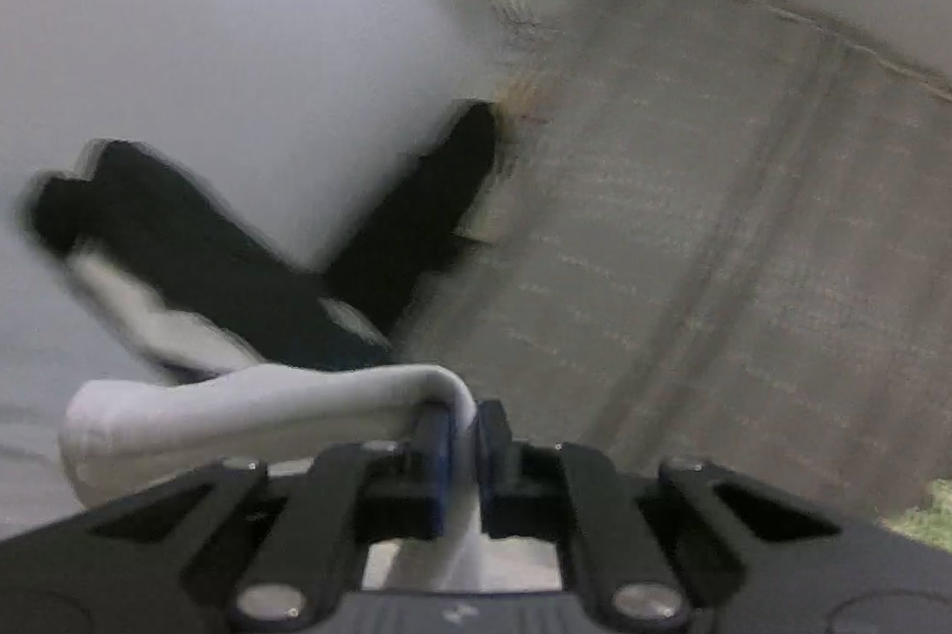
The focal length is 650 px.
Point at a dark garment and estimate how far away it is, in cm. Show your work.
Pixel: (405, 237)
Edge pixels: (394, 184), (463, 244)
Apparent size = √((463 − 394)² + (244 − 184)²) = 91 px
Actual size ≈ 35.2 cm
Depth = focal length × actual size ÷ apparent size = 650 × 35.2 ÷ 91 = 251.4 cm
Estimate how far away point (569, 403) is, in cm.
222.6
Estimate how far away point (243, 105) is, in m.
1.822
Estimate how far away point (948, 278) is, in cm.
187.8
